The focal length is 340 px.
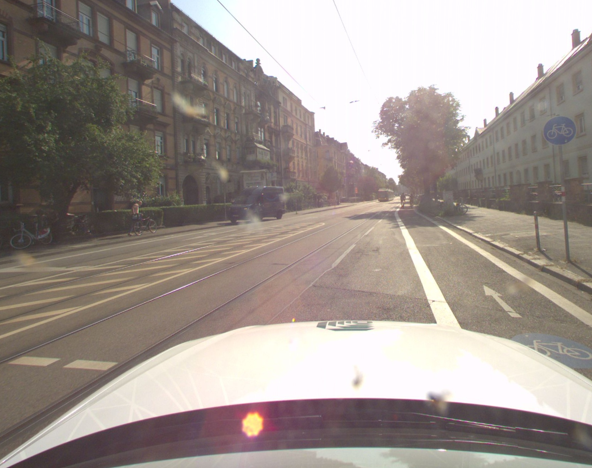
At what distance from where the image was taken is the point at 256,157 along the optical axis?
42049 millimetres

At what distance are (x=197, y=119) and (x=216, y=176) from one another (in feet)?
22.7

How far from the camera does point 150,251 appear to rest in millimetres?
11814

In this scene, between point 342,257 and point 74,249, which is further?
point 74,249

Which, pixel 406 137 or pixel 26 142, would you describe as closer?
pixel 26 142

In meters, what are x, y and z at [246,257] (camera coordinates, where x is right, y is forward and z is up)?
(-1.26, 9.54, -0.57)

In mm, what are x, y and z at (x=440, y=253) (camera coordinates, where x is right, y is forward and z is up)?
(3627, 8223, -482)

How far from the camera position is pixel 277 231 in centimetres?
1712

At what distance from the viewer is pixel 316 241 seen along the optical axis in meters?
11.9

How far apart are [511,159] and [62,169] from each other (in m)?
41.5

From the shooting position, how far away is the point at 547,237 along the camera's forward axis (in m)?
8.75

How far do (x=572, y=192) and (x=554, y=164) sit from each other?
59.9 feet

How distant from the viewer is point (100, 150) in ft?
53.5

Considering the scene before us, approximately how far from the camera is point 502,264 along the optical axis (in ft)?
22.5

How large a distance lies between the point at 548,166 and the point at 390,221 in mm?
19906

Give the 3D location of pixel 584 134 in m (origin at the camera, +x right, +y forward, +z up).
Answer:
(19.95, 20.53, 6.65)

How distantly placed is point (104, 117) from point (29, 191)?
19.7ft

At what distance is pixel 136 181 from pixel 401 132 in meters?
26.3

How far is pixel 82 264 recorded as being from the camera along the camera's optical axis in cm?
1002

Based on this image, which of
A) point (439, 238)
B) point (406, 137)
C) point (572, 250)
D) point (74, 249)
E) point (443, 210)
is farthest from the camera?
point (406, 137)

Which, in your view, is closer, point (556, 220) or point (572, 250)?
point (572, 250)

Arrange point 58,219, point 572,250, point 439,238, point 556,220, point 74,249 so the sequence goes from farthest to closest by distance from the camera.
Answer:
point 58,219 > point 74,249 > point 556,220 > point 439,238 > point 572,250

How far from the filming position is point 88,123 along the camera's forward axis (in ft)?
54.3
